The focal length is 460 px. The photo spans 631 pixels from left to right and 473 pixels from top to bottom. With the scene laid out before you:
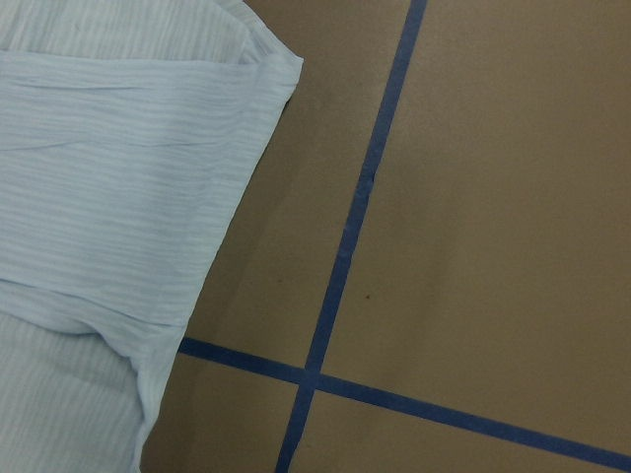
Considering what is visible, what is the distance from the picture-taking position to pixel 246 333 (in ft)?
0.887

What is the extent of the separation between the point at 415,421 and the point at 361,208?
132 mm

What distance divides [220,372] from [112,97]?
0.176 metres

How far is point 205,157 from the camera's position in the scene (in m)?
0.269

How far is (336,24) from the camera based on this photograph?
286 millimetres

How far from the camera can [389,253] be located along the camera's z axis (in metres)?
0.279

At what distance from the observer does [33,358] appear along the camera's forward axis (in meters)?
0.260

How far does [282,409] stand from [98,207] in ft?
0.527

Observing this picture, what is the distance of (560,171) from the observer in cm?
29.0

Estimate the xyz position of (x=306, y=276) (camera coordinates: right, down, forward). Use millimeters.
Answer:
(-6, 25, 275)

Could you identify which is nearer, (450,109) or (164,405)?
(164,405)

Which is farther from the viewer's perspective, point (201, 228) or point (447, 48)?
point (447, 48)

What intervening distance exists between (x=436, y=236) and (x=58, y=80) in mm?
246

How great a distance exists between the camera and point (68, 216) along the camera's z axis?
0.266m

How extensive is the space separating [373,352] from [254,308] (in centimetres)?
7.6

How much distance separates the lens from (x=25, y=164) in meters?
0.266

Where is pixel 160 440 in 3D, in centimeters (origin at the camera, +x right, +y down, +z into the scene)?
(-9.0, 11.9, 26.3)

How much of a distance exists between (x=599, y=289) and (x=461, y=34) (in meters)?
0.183

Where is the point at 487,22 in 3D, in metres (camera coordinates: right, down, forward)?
(0.110, -0.137, 0.293)

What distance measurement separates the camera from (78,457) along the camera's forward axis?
258 mm
